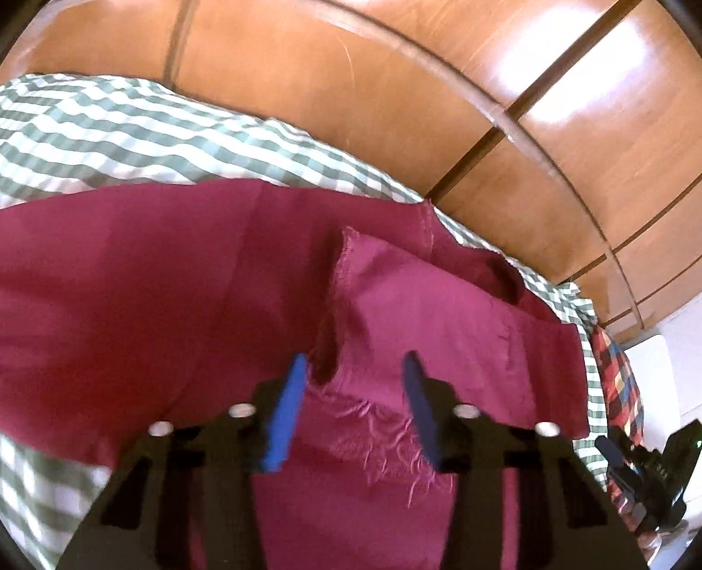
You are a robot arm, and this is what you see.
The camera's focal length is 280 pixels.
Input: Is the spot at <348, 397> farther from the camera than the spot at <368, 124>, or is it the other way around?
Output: The spot at <368, 124>
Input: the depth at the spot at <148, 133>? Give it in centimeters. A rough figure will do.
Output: Roughly 16 centimeters
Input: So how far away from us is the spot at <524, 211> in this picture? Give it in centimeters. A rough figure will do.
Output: Roughly 35 centimeters
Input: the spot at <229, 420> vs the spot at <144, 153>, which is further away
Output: The spot at <144, 153>
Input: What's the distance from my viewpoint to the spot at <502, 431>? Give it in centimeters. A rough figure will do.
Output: Roughly 6 centimeters
